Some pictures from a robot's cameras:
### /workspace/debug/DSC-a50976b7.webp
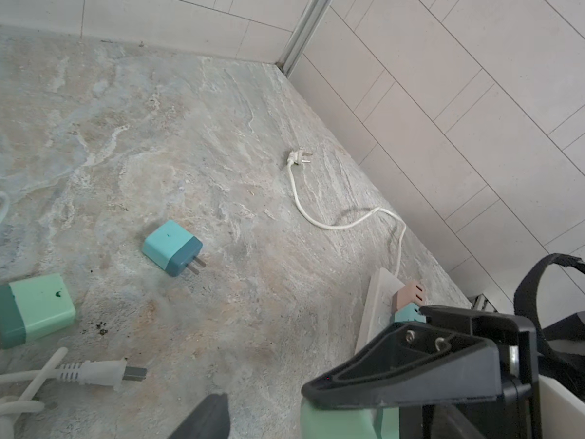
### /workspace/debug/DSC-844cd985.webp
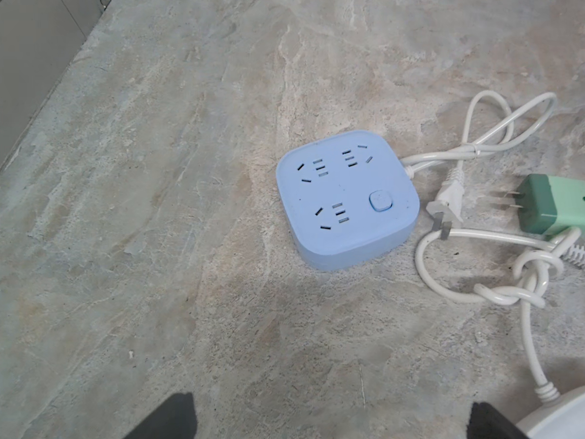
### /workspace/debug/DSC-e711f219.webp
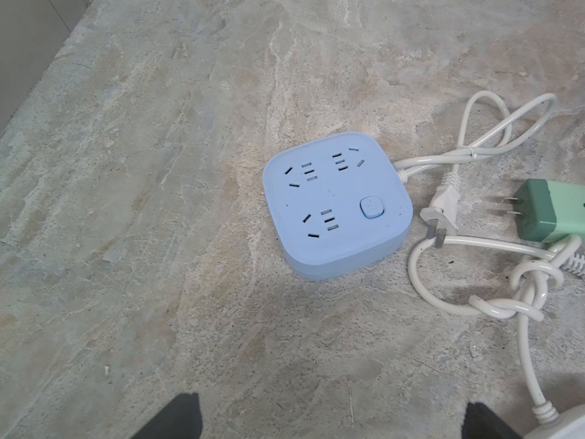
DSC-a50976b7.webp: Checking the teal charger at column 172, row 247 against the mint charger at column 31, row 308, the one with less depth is the mint charger.
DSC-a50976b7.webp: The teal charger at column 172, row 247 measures 5 cm across.
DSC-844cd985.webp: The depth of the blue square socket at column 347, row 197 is 24 cm.
